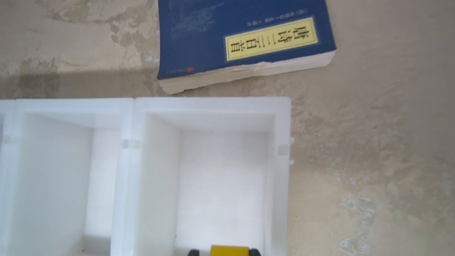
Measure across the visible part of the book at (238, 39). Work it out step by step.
True size ≈ 19.0 cm
Endpoints: (160, 39), (333, 39)
Apparent size = 333 - 160 = 173 px
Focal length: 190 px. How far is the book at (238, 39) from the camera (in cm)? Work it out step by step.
Distance = focal length × true size / apparent size = 190 × 19.0 / 173 = 20.9 cm
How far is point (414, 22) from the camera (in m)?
0.195
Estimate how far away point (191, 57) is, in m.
0.217
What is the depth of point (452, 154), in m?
0.181
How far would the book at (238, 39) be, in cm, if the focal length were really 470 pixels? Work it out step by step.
Distance = focal length × true size / apparent size = 470 × 19.0 / 173 = 51.6 cm
